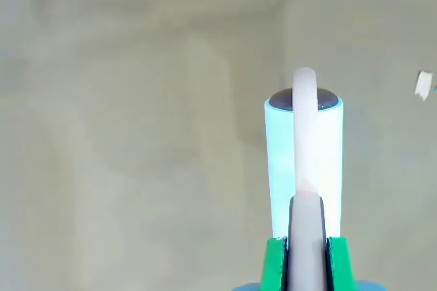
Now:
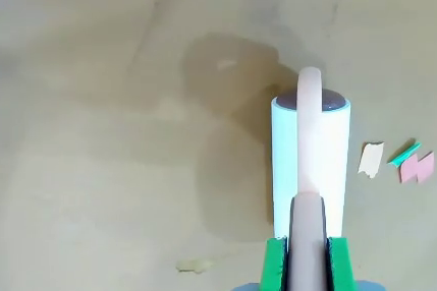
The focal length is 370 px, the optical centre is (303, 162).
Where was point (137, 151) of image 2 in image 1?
[278, 56]
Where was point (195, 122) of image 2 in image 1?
[316, 42]
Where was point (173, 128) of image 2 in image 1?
[303, 44]
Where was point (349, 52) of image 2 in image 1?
[410, 6]
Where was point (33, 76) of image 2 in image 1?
out of view
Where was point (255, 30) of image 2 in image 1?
out of view
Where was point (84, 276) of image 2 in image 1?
[223, 152]
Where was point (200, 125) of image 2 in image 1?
[319, 44]
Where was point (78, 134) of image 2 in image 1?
[242, 41]
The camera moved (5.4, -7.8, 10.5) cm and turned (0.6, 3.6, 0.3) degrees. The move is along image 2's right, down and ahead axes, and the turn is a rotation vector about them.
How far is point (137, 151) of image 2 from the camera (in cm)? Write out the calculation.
In image 1: (278, 56)
Lens distortion: too large to triangulate
Estimated depth ≈ 19.2 cm
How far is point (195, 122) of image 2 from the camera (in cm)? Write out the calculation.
In image 1: (316, 42)
Lens distortion: too large to triangulate
Estimated depth ≈ 20.5 cm
